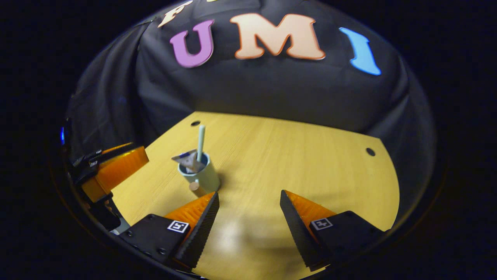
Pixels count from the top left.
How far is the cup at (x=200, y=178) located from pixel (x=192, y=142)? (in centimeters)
They're about 32.5 cm apart.

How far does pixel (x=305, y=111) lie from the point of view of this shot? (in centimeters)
Close to 52.4 cm.

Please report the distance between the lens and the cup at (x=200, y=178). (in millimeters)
Approximately 255 mm.

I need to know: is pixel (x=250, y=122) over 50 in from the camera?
no

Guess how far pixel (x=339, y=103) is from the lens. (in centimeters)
42.2 cm or so.

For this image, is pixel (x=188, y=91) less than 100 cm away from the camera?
yes

